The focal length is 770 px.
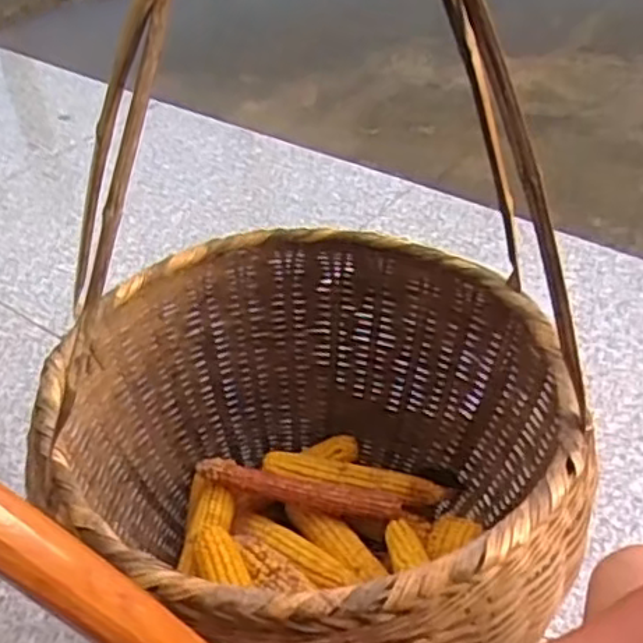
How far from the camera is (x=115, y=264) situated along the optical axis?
1511 mm

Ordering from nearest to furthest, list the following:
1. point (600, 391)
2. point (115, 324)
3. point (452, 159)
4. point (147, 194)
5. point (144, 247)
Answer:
point (115, 324) → point (600, 391) → point (144, 247) → point (147, 194) → point (452, 159)

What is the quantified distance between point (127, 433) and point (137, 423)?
2.0cm

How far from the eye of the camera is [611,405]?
1218 millimetres

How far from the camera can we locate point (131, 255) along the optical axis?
1.53 metres

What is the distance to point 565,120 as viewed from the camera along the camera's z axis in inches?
88.97

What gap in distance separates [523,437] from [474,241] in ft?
2.35

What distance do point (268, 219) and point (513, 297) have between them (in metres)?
0.88

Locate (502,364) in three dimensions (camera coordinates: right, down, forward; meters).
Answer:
(0.213, 0.050, 0.933)

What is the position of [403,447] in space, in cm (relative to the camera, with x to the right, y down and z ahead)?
(10.9, 16.7, 105.3)

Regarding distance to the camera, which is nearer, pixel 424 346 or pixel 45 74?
pixel 424 346

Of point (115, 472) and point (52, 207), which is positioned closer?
point (115, 472)

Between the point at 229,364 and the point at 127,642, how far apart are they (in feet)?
2.06

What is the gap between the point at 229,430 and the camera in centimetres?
107.1

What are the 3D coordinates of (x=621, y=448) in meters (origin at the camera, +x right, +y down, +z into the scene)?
(0.429, 0.181, 1.152)

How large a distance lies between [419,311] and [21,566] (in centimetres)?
66.9

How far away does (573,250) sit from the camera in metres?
1.53

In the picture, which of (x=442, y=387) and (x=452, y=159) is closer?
(x=442, y=387)

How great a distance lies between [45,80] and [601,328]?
5.266ft

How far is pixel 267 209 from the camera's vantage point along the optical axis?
5.481 ft

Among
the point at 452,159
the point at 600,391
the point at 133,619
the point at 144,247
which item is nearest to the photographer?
the point at 133,619

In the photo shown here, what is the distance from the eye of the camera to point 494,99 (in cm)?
61.8

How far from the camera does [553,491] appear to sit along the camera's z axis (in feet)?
2.06
